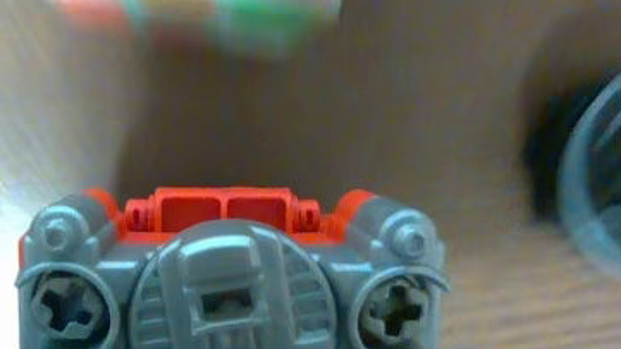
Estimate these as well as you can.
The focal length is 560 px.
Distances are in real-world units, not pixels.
1. Can you measure point x=399, y=62 to point x=511, y=100? No need to be exact.
approximately 3 centimetres
2. Checking: how far is point x=399, y=62 from my camera right now? No need to be exact.
approximately 15 centimetres
3. What distance is point x=511, y=100 from the camera at? No need to be exact.
approximately 16 centimetres
4. Could you estimate how far point x=482, y=287 is from the camera? No need to be exact.
approximately 16 centimetres
5. What's the camera-distance offset of point x=473, y=119 beyond point x=62, y=251? No need to be exact.
approximately 9 centimetres
6. What is the depth value of point x=436, y=36? No need to be exact.
approximately 15 centimetres
7. Distance, point x=482, y=287 to point x=473, y=119? No need to be exact.
approximately 5 centimetres
